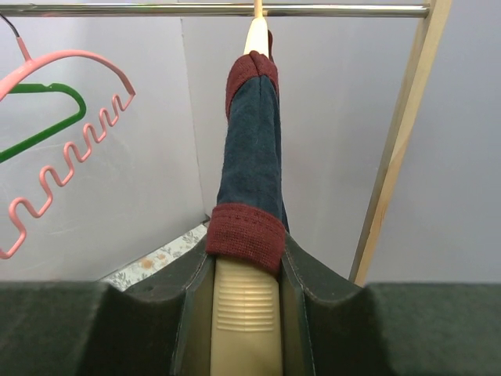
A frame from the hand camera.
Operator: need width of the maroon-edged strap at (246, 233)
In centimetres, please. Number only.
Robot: 1.7
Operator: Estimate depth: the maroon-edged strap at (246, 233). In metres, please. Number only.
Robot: 0.098
